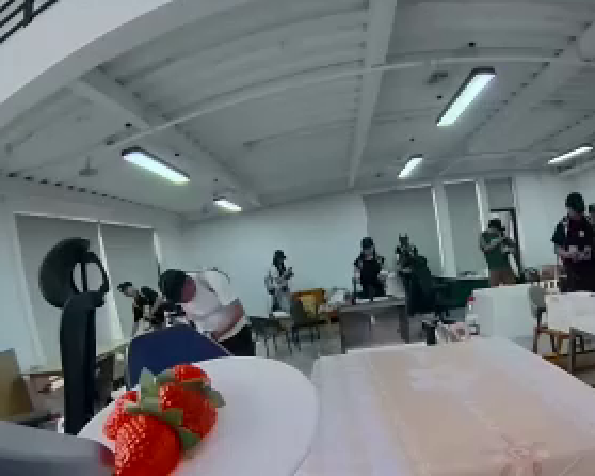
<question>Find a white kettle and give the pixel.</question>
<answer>I can't find the white kettle in this picture.</answer>
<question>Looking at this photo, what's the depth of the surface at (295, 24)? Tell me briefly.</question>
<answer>In camera coordinates, the surface at (295, 24) has a depth of 2.21 meters.</answer>
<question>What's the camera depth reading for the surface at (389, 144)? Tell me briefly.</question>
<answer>Measured from the camera, the surface at (389, 144) is 4.90 meters away.</answer>
